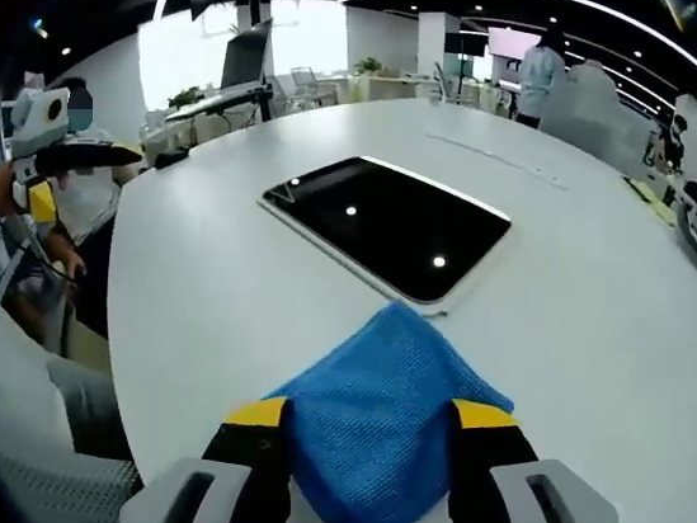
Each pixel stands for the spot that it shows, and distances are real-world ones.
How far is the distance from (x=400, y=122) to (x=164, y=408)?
0.675 m

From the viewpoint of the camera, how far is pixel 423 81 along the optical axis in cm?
310.9

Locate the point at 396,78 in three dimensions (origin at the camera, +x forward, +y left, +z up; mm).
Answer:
(3438, -720, 2901)

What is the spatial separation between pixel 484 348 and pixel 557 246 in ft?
0.537

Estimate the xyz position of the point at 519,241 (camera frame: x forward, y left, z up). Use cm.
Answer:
(21.6, -16.2, 2.2)

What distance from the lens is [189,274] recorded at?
0.677 feet

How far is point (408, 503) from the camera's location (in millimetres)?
72

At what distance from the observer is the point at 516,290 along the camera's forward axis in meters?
0.173

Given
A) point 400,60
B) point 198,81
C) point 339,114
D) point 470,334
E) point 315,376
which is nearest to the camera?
point 315,376

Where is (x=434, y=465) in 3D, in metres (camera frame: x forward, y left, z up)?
(0.083, -0.036, -0.084)

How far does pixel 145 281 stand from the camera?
0.204 meters

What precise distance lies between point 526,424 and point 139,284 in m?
0.324

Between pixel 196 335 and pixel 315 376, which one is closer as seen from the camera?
pixel 315 376

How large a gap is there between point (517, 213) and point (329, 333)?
24.4 cm

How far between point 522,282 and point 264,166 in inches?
14.67

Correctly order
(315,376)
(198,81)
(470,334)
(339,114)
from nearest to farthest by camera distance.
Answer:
(315,376)
(470,334)
(339,114)
(198,81)

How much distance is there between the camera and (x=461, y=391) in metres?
0.104

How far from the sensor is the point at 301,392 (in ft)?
0.361

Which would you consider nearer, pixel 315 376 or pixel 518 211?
pixel 315 376

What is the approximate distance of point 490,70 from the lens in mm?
4197

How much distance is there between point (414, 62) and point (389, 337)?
23.133 ft

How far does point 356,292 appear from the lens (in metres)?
0.181

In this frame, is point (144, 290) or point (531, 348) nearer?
point (531, 348)
